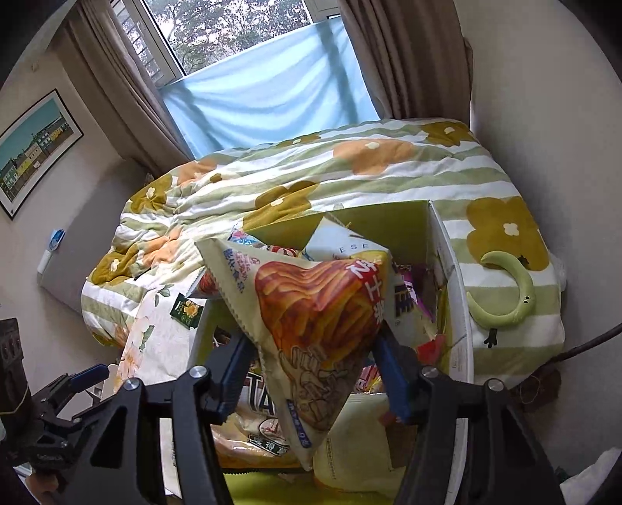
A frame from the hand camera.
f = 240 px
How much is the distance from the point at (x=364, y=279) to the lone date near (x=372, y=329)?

not in the image

